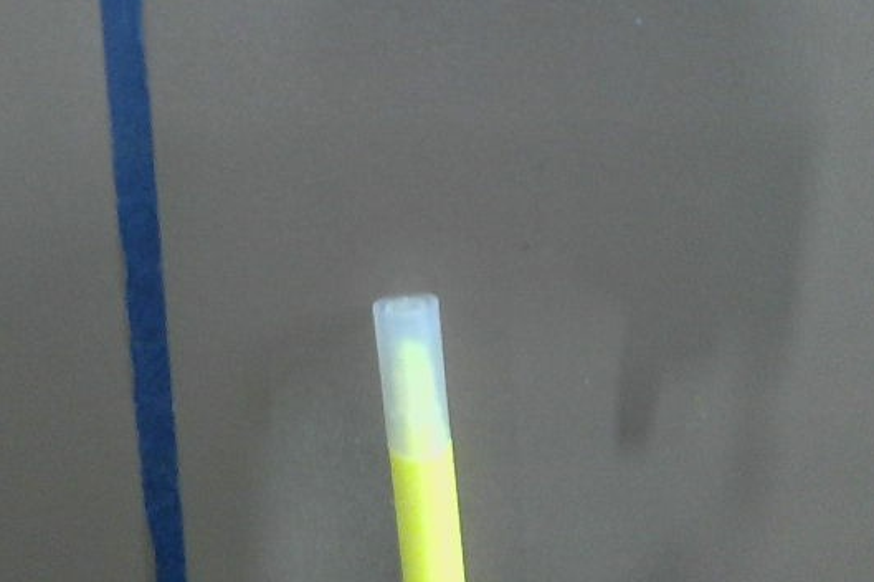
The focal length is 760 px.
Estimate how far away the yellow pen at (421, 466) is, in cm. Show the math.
Physical span ≈ 1.5 cm
Opposite edges: (392, 469), (453, 463)
Span in the image = sqrt((453 - 392)^2 + (469 - 463)^2) = 61 px
Depth = focal length * physical span / span in the image = 760 * 1.5 / 61 = 18.7 cm
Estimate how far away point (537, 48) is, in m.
0.172
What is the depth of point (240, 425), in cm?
19.4
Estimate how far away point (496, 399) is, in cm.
18.9
